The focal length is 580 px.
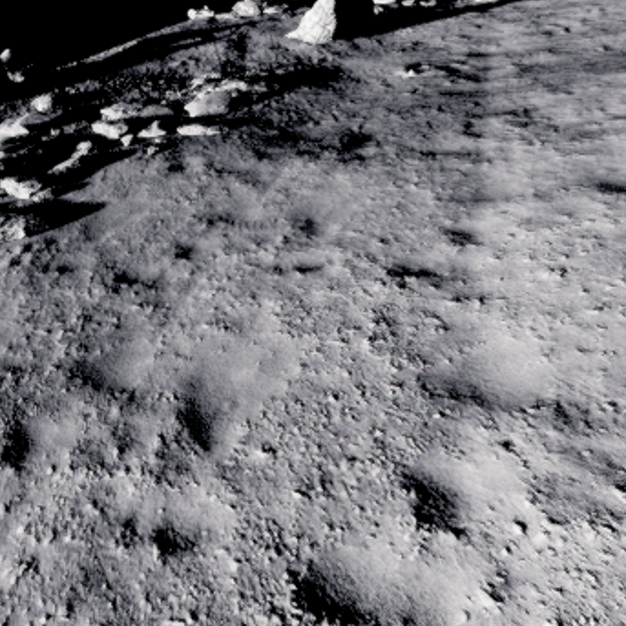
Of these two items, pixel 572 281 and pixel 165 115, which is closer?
pixel 572 281

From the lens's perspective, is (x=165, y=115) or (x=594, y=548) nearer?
(x=594, y=548)

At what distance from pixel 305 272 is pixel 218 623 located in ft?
15.1

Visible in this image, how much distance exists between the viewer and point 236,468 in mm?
5124

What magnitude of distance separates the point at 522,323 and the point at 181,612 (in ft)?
12.9

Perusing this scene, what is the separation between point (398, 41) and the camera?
20.5m

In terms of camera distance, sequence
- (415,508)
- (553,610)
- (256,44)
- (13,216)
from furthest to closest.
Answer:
1. (256,44)
2. (13,216)
3. (415,508)
4. (553,610)

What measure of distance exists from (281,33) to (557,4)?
10095 mm

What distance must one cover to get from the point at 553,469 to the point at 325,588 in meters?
1.80

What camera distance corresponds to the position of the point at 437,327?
20.4ft

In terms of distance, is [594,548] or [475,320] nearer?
[594,548]

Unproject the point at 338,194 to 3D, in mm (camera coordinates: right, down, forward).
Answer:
(385, -2024, 9844)

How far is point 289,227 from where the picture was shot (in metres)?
9.10

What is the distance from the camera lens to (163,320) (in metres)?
7.51

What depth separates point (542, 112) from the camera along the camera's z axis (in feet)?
36.3

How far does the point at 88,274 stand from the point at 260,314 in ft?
11.3

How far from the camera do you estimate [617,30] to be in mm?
15334

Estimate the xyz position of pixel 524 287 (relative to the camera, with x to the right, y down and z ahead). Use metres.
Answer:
(2.15, -0.30, 6.43)

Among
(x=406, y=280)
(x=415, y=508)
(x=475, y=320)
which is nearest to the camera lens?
(x=415, y=508)

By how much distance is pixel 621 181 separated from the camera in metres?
7.80

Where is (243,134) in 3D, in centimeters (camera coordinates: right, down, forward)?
(-171, -435, 1374)

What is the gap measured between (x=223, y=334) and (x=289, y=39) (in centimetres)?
1869

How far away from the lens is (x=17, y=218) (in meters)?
10.6
